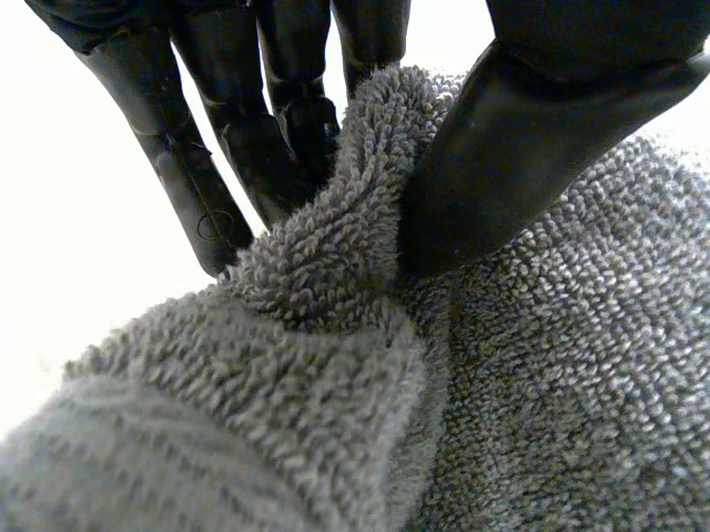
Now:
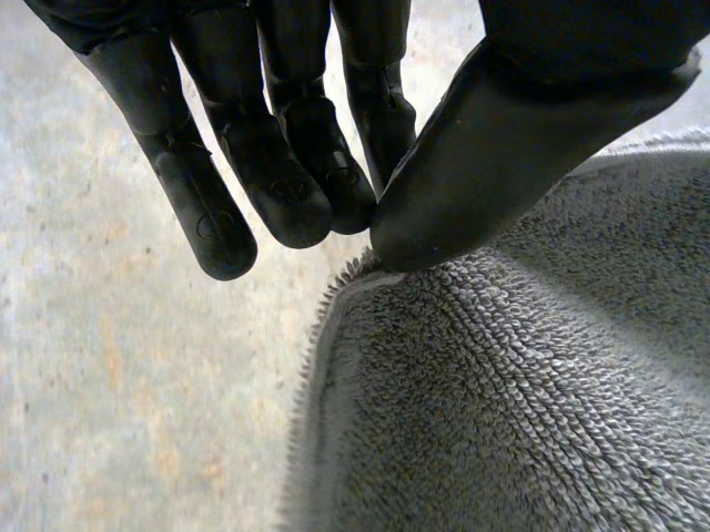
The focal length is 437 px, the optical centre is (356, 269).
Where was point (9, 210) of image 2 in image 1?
out of view
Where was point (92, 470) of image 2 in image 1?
out of view
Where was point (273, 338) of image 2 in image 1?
[149, 232]
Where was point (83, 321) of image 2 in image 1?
out of view
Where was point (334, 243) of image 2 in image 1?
hidden
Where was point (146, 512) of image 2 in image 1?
out of view
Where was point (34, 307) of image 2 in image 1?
out of view
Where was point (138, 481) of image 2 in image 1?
out of view
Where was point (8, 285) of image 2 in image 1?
out of view
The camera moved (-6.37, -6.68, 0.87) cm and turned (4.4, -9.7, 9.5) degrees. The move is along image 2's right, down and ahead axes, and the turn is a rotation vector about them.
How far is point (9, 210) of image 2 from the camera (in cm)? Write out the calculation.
Match in image 1: out of view, so can't triangulate
Depth ≈ 65.5 cm
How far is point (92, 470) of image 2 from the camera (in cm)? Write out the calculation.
Match in image 1: out of view, so can't triangulate
Depth ≈ 55.5 cm
